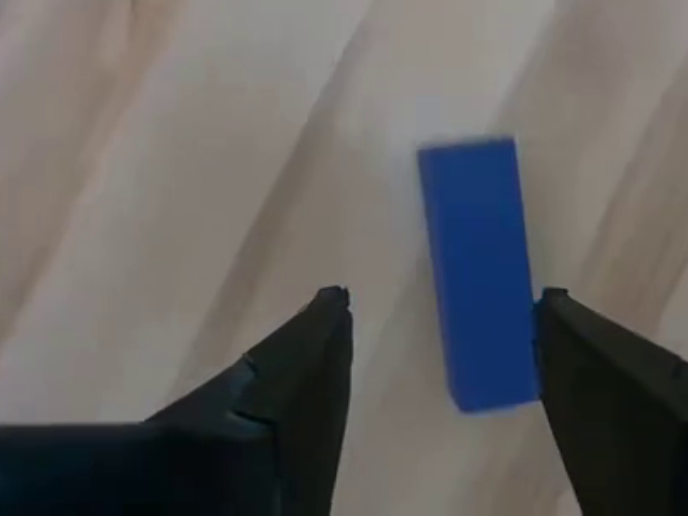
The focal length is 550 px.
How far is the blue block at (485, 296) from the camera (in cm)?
15.4
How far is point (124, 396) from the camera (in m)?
0.15
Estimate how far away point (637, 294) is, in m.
0.17
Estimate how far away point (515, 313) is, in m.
0.15
